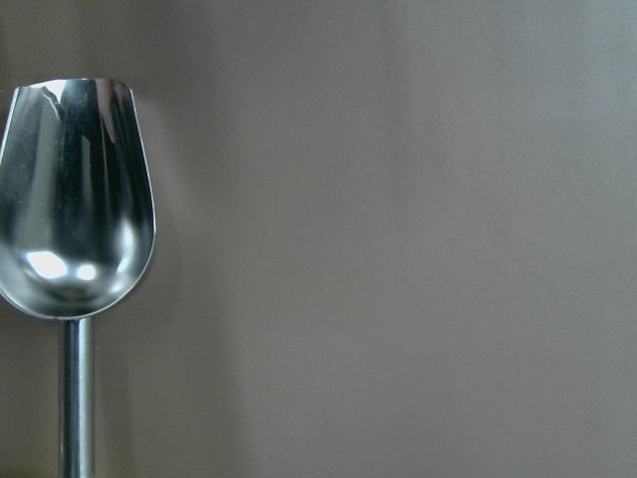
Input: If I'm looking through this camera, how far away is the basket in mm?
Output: This photo doesn't show any basket.
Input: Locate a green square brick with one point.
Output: No green square brick in view, so I can't say.
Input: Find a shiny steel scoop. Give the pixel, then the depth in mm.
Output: (75, 189), 275 millimetres
